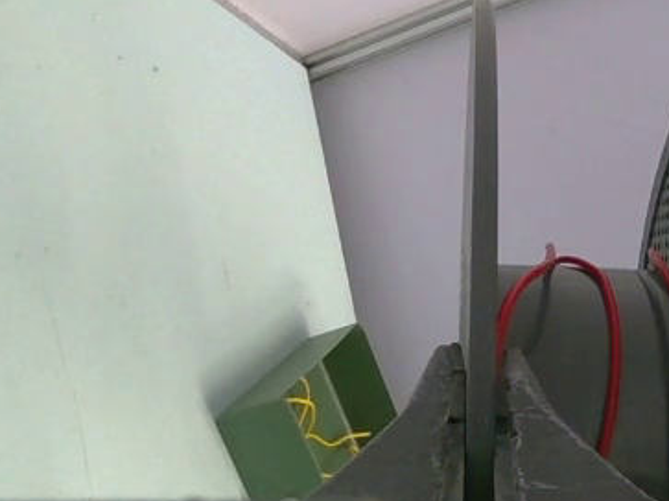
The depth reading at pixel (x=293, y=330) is 81.3 centimeters.
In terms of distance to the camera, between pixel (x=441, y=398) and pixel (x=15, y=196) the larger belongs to pixel (x=15, y=196).
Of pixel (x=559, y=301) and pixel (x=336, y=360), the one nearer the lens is pixel (x=559, y=301).
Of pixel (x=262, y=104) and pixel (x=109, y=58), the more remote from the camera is pixel (x=262, y=104).
